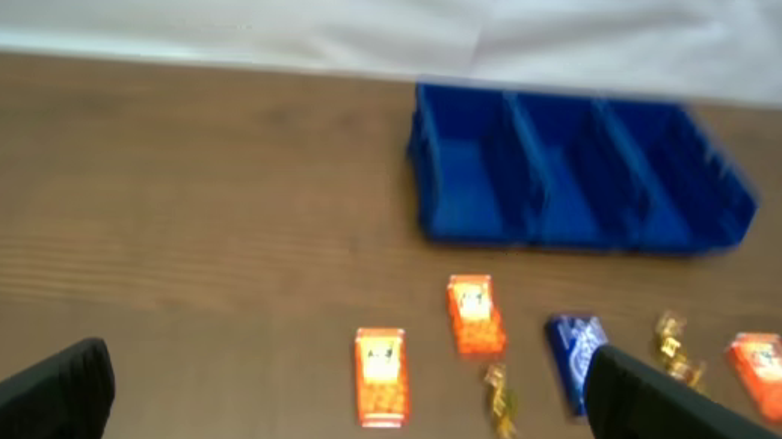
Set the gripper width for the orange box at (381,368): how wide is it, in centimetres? Approximately 3.8 cm
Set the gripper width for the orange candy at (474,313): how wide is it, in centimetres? Approximately 4.2 cm
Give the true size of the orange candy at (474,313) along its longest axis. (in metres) Approximately 0.073 m
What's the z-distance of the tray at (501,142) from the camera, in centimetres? Approximately 50.6 cm
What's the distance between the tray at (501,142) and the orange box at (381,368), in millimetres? Approximately 266 mm
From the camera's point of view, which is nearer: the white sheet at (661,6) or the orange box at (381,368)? The orange box
